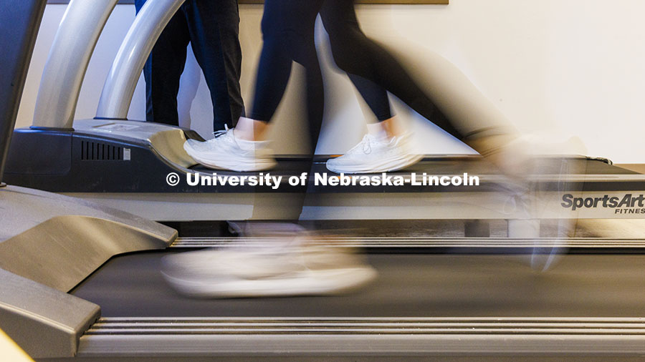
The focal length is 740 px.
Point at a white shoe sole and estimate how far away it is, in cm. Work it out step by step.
Position in the image: (275, 283)
Edge pixels: (174, 287), (374, 277)
Size in the image = √((374 − 174)² + (287 − 277)²) = 200 px
True size ≈ 28.5 cm
Depth = focal length × true size / size in the image = 740 × 28.5 / 200 = 105.5 cm
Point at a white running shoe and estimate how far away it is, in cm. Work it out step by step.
Position in the image: (264, 271)
Edge pixels: (161, 271), (374, 271)
Size in the image = 374 − 161 = 213 px
True size ≈ 31.5 cm
Depth = focal length × true size / size in the image = 740 × 31.5 / 213 = 109.4 cm
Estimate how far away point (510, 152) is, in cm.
116.9
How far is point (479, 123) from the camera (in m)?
1.19
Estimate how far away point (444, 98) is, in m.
1.21
